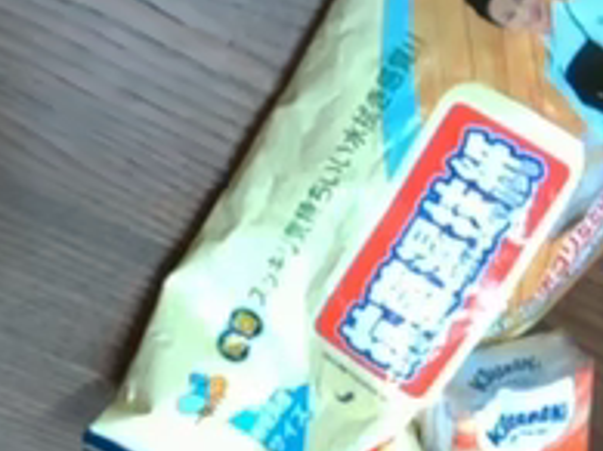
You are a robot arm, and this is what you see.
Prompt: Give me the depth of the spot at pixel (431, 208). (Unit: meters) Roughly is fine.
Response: around 0.35 m

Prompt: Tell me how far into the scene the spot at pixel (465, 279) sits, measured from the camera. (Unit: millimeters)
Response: around 359 mm

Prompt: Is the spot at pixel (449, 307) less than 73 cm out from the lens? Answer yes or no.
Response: yes

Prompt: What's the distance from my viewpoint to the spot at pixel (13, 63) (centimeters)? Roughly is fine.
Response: around 31 cm

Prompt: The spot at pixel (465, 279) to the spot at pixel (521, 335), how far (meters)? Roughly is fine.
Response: around 0.04 m

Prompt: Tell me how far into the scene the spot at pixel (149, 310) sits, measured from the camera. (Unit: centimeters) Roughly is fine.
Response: around 35 cm

